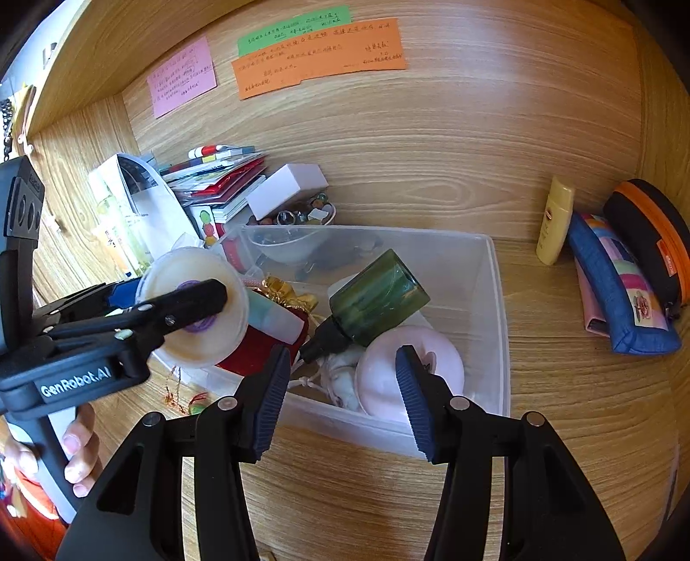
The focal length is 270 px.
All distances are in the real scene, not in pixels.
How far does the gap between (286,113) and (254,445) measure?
335mm

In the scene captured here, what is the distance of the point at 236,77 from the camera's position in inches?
9.59

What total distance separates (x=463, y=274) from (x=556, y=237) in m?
0.138

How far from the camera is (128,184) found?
0.784ft

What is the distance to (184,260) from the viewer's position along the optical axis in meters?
0.129

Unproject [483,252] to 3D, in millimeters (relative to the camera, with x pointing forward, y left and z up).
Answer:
(194, -115, 28)

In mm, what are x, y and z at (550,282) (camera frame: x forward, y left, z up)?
(231, -234, 5)

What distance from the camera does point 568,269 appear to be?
0.781 ft

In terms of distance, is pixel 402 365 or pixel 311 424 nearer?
pixel 402 365

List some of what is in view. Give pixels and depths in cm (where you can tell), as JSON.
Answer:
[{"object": "blue pouch", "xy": [621, 294]}, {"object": "jar", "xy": [203, 345], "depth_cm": 13.0}, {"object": "green bottle", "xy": [375, 298], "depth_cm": 15.3}, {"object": "black-orange case", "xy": [647, 233]}, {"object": "lotion bottle", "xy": [554, 220], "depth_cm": 21.4}, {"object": "red-and-gold pouch", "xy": [259, 345], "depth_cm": 18.6}]

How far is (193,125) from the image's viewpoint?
0.993ft

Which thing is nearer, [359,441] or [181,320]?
[181,320]

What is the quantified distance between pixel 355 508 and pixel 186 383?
0.191 meters

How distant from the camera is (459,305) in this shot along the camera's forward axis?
9.28 inches

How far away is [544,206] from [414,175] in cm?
17.5

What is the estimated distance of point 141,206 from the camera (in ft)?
0.882

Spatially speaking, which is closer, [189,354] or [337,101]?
[189,354]

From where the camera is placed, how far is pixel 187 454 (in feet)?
0.201
